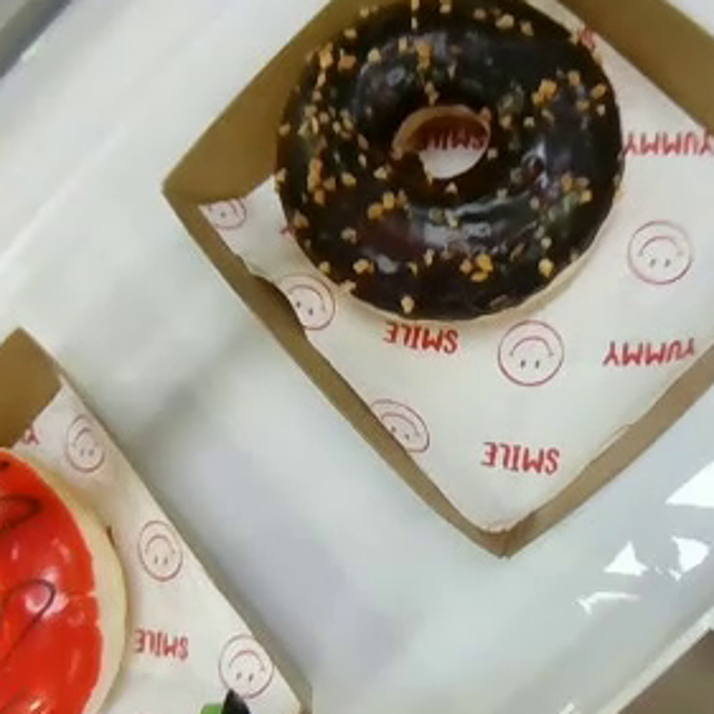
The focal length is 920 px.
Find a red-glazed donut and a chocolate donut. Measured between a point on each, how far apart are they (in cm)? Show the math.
Red-glazed donut: pixel (8, 672), depth ≈ 23.1 cm
Chocolate donut: pixel (425, 245), depth ≈ 22.6 cm
Offset across the image ≈ 16.1 cm
Depth offset = 23.1 - 22.6 = 0.5 cm
Total distance = √(offset across the image² + depth offset²) = √(16.1² + 0.5²) = 16.1 cm
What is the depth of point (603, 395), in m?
0.240
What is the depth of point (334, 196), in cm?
22.9
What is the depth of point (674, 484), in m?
0.235
